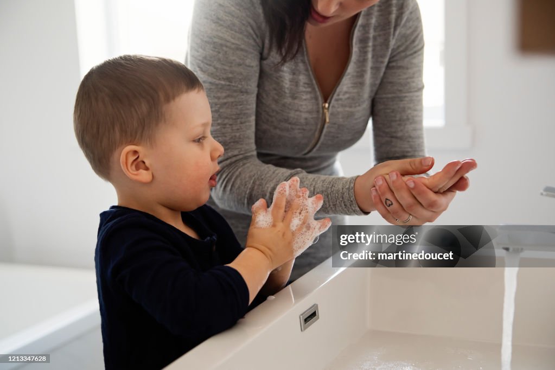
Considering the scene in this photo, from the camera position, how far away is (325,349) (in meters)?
0.80

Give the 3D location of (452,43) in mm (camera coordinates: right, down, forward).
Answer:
(529, -428, 1743)

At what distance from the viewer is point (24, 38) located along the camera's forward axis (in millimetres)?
2268

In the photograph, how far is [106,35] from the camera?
2305 mm

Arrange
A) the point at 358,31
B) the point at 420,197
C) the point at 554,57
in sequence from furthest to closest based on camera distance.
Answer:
the point at 554,57, the point at 358,31, the point at 420,197

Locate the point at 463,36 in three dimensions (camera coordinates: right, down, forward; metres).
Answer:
(0.56, -0.44, 1.72)

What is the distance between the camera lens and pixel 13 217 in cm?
241

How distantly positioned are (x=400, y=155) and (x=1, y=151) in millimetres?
1883

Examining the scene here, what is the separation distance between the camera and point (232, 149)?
0.92 metres

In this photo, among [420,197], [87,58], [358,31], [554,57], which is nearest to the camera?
[420,197]

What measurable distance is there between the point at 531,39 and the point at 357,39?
2.90ft

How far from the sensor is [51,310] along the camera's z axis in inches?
82.1

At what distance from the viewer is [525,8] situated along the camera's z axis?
1.65 meters

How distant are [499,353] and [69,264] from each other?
75.3 inches

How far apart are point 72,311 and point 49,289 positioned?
1.79 feet

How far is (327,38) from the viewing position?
1065mm

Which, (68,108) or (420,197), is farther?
(68,108)

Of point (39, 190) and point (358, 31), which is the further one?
point (39, 190)

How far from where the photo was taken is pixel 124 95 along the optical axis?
0.67 meters

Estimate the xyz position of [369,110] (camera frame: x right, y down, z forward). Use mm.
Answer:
(179, -144, 1121)

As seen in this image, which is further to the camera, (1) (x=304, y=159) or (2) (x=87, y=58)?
(2) (x=87, y=58)

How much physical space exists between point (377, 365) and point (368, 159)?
3.77ft

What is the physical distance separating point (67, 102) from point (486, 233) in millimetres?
1778
